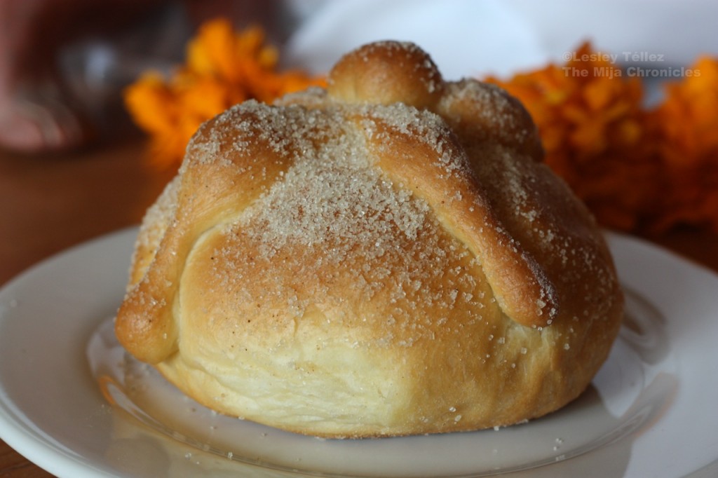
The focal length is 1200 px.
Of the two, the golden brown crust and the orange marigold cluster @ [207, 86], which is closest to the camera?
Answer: That would be the golden brown crust.
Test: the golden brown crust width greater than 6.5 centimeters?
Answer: yes
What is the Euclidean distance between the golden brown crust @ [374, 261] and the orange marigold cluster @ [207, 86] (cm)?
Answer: About 17 centimeters.
